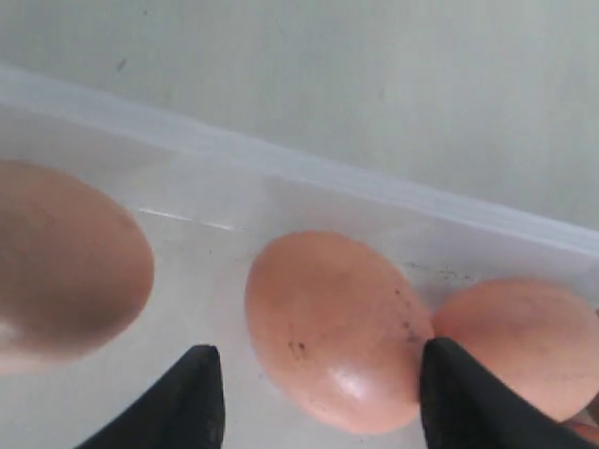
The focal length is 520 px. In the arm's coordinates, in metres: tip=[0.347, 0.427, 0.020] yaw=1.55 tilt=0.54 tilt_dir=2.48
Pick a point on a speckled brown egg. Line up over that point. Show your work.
Speckled brown egg: pixel (534, 334)
Where the gripper would land: (321, 382)
Gap right in the image ≈ 0.058 m
Gap up in the image ≈ 0.010 m
Image right, in the arm's axes = (cos(yaw), sin(yaw)) = (cos(1.55), sin(1.55)) = (0.021, 1.000)
Image up, in the arm's axes = (-sin(yaw), cos(yaw)) = (-1.000, 0.021)
Move = gap right · image right + gap up · image up = 0.058 · (0.021, 1.000) + 0.010 · (-1.000, 0.021) = (-0.009, 0.058) m
Goal = tip + move = (0.347, 0.427) + (-0.009, 0.058) = (0.338, 0.485) m
Distance to move = √((-0.009)² + 0.058²) = 0.059 m
Lined up already (within 0.02 m)? 0.059 ≥ 0.02, so no
